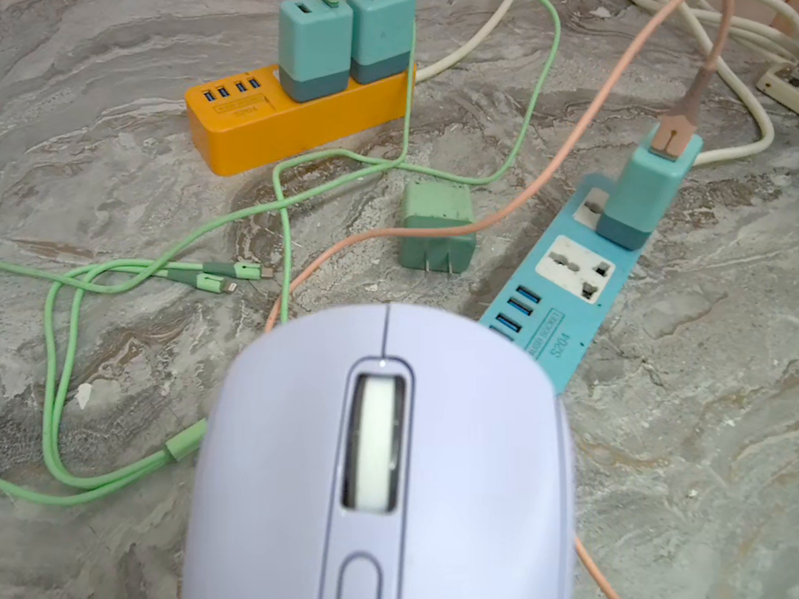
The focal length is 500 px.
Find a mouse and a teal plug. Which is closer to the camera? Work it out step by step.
Mouse: at (374, 597), depth: about 5.8 cm
Teal plug: at (652, 175), depth: about 23.7 cm
Compare the depths: 5.8 < 23.7
Closer to the camera: mouse
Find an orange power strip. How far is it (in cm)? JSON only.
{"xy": [250, 126], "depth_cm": 30.3}
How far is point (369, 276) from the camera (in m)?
0.286
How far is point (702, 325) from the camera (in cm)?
28.6
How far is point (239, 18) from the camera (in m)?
0.421
